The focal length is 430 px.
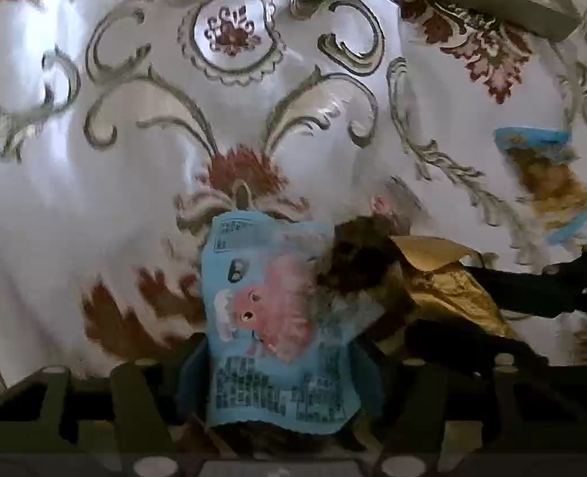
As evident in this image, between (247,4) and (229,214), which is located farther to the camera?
(247,4)

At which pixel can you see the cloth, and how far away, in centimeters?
[21,166], 16.3 centimeters

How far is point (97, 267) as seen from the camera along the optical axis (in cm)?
16.1

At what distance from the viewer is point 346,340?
0.15 meters

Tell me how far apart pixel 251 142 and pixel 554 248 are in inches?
8.10

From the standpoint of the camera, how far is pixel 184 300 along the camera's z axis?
0.17 metres

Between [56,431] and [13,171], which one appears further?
[13,171]

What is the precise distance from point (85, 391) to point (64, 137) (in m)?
0.14

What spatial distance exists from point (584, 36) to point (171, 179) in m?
0.41

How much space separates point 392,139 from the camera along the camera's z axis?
240 mm

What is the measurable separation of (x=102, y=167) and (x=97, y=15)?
4.47 inches

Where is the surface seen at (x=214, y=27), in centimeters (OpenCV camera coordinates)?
(-4.5, -12.1, 21.7)

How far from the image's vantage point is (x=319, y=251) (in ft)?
0.54

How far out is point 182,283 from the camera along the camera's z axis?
0.17m

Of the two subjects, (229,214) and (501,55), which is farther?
(501,55)

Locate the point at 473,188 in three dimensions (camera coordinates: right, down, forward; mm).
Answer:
(115, -32, 252)

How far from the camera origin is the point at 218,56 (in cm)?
21.2

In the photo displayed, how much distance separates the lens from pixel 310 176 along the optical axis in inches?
8.38
